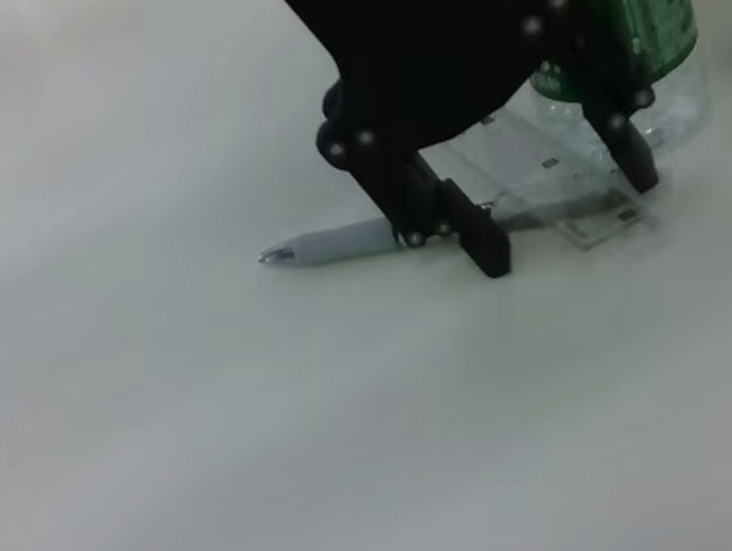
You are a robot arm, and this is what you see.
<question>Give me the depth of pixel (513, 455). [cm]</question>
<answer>34</answer>
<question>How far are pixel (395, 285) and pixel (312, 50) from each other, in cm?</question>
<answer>19</answer>
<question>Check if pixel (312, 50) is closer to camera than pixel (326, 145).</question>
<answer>no</answer>
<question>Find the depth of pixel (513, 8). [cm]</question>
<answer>33</answer>
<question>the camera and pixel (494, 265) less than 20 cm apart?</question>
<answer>no</answer>
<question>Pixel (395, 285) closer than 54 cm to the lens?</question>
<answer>yes</answer>
